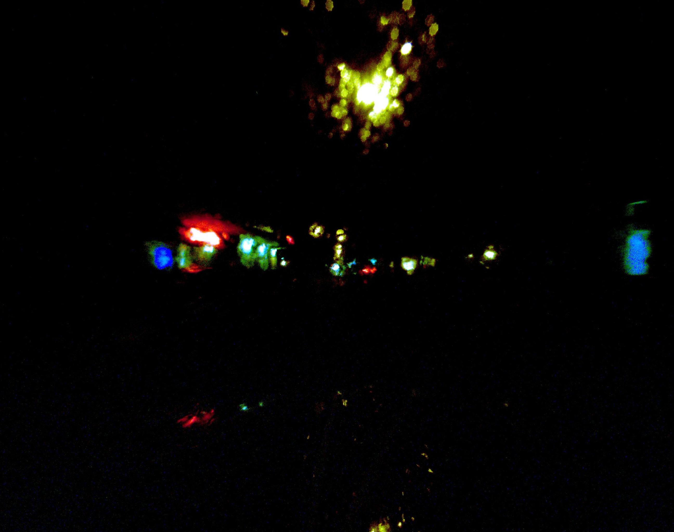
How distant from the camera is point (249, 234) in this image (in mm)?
15034

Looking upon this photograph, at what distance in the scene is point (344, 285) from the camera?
2042 cm

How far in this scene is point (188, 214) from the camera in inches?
358

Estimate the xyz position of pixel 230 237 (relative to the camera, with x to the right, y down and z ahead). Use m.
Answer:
(-7.11, -2.09, 15.64)

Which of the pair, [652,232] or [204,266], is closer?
[652,232]

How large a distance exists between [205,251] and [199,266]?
1.70m

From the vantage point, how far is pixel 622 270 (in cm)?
815

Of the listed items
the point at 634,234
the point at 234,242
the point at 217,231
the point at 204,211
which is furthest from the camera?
the point at 234,242

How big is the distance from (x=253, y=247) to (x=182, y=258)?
823cm

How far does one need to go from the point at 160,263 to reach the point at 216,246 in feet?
13.5

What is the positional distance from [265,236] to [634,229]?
1699 centimetres

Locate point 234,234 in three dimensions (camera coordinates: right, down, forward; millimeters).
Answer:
(-6423, -2123, 14703)

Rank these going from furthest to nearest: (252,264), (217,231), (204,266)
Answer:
(252,264) → (204,266) → (217,231)

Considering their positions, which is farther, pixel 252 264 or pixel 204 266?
pixel 252 264

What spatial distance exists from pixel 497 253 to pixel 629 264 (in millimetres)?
5417

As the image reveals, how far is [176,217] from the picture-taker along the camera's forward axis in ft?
31.1

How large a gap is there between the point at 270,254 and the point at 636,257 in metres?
24.4

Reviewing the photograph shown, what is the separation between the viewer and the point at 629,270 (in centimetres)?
810

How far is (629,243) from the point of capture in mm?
8066

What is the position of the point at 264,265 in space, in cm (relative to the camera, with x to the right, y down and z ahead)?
(-721, -26, 2299)

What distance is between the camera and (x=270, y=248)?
24.2 m

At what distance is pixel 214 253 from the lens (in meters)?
14.7
